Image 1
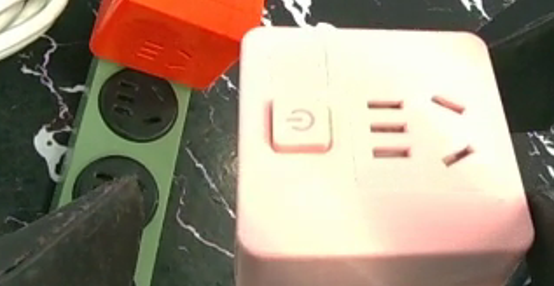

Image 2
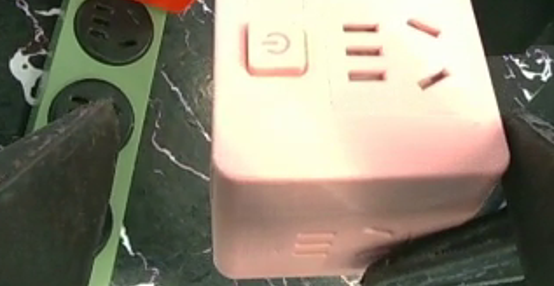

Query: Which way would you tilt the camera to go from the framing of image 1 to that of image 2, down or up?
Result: down
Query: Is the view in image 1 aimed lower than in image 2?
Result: no
